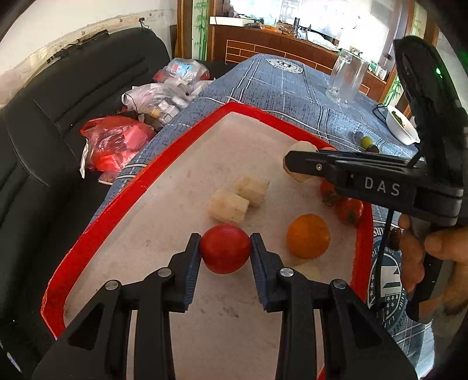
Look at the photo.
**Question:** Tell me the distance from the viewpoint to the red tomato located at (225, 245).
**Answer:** 10.1 cm

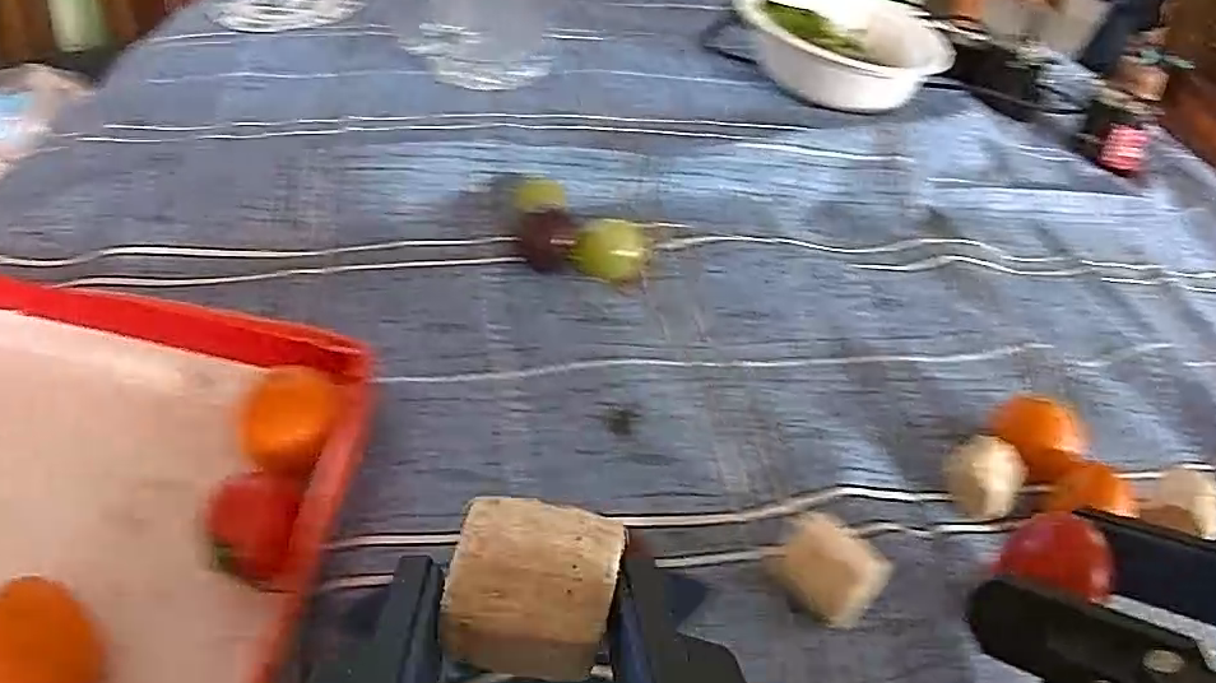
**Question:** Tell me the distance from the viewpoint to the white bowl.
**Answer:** 48.7 cm

